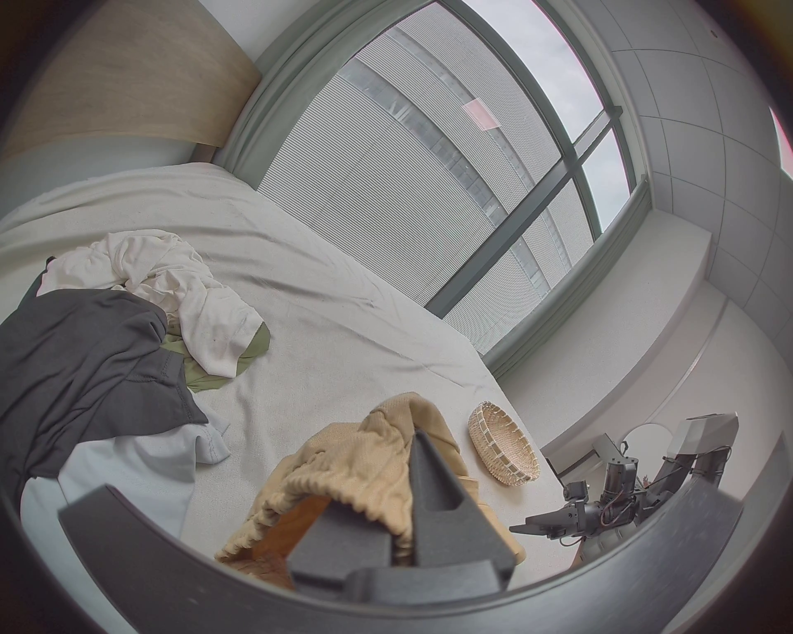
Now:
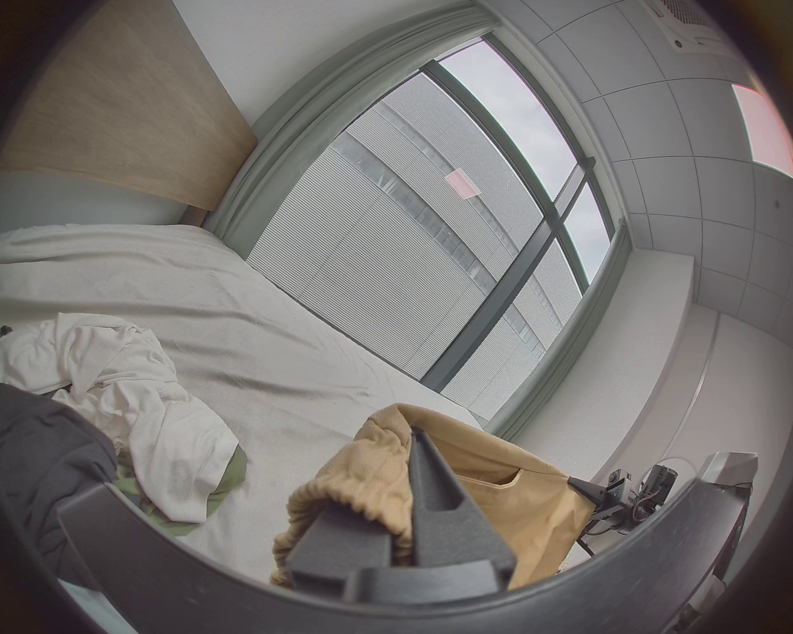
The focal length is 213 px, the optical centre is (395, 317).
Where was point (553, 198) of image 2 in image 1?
[573, 140]
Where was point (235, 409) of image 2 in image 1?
[260, 301]
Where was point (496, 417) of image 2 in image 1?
[494, 349]
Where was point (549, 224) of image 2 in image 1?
[566, 164]
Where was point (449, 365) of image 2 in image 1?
[453, 293]
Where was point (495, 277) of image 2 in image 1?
[506, 210]
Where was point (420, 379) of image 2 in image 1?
[425, 305]
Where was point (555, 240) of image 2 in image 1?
[571, 181]
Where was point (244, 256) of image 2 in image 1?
[255, 187]
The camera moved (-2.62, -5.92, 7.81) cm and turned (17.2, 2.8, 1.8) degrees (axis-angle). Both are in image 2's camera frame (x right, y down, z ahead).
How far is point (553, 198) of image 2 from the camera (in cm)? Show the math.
In image 1: (573, 140)
Lens distortion: too large to triangulate
Depth by eye ≈ 133.3 cm
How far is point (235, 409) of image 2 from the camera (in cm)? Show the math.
In image 1: (260, 301)
Lens distortion: too large to triangulate
Depth by eye ≈ 27.3 cm
